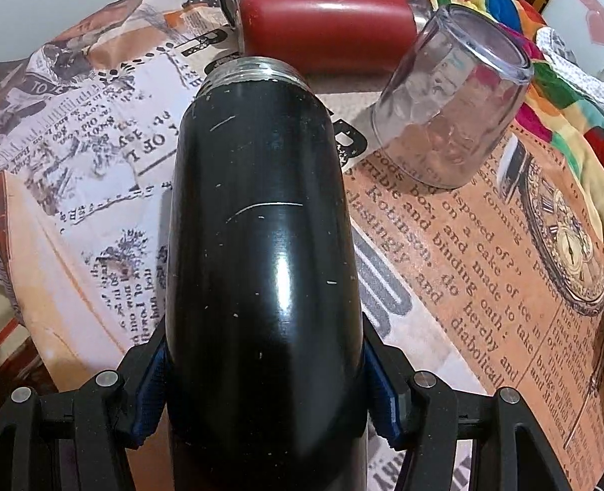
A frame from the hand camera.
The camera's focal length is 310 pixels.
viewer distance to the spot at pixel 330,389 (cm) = 7.1
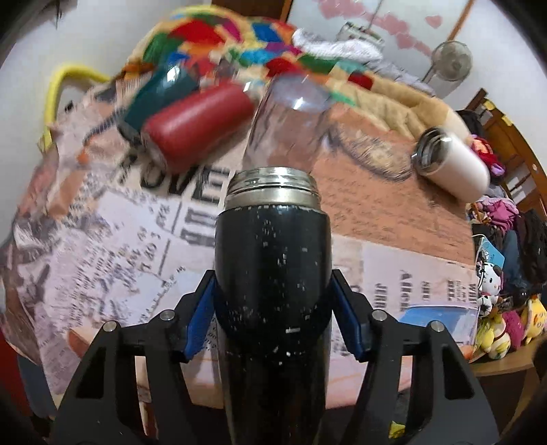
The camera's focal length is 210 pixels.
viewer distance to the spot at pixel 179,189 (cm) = 18.6
